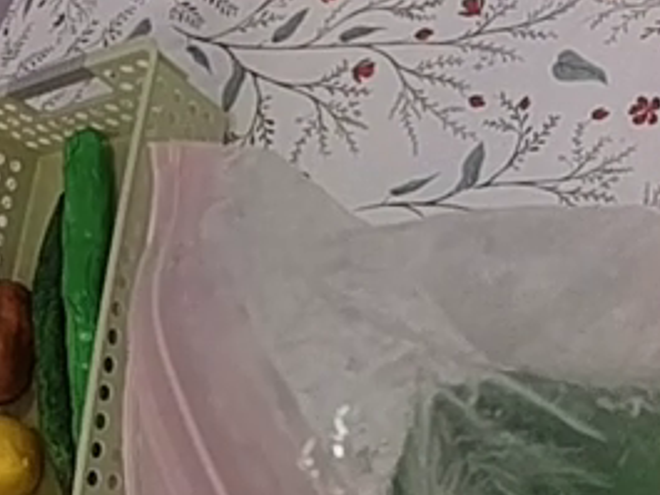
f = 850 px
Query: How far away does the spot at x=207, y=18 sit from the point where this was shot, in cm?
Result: 58.9cm.
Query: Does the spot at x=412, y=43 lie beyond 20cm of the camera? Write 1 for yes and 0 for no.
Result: 1
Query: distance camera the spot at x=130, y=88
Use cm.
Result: 51.8cm.
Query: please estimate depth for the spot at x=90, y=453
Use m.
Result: 0.403m.
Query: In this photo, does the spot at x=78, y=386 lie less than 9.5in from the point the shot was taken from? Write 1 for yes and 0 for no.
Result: 0
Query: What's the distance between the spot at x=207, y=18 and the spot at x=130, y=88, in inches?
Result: 4.0in.
